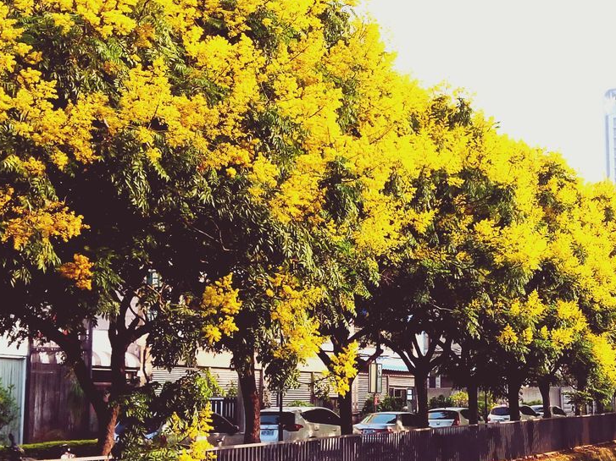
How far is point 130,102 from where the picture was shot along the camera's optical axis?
11511 millimetres

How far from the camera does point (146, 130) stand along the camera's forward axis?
11.3 m

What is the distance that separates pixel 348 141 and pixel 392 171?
3.03 meters

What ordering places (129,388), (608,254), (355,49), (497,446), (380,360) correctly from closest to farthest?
1. (129,388)
2. (355,49)
3. (497,446)
4. (608,254)
5. (380,360)

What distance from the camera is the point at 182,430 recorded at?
13469 mm

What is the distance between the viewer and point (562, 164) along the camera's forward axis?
30.4 m

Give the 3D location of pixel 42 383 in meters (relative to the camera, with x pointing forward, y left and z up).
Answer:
(32.15, 9.06, -5.27)

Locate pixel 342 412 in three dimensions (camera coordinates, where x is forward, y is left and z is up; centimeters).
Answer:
(2376, -91, -474)

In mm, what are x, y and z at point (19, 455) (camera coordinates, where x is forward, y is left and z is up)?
(22509, 6895, -5421)

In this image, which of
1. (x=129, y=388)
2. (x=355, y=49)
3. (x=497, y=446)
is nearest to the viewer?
(x=129, y=388)

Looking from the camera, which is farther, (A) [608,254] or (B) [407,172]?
(A) [608,254]

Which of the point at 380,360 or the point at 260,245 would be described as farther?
the point at 380,360

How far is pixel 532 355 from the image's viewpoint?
2586 centimetres

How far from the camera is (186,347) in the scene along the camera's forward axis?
45.1 feet

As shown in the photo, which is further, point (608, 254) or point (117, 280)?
point (608, 254)

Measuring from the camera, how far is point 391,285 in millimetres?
22347

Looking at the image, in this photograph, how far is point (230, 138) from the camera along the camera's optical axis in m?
13.1

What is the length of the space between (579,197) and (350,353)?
2113cm

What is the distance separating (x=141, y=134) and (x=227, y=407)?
94.7 feet

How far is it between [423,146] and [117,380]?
363 inches

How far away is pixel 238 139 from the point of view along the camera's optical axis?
43.0ft

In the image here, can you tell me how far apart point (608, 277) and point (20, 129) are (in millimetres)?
25603

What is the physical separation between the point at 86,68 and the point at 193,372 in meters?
4.82
